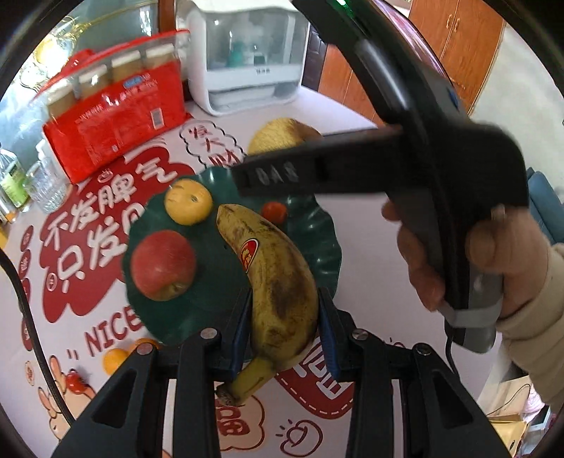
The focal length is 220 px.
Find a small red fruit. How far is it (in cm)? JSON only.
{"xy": [275, 211], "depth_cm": 24.3}
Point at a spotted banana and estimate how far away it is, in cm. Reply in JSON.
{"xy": [271, 268], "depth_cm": 10.4}
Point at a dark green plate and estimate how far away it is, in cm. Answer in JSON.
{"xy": [317, 261], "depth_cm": 22.0}
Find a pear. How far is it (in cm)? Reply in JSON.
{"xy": [279, 135], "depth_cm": 14.3}
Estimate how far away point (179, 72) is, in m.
0.290
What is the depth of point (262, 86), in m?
0.391
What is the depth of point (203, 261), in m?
0.221
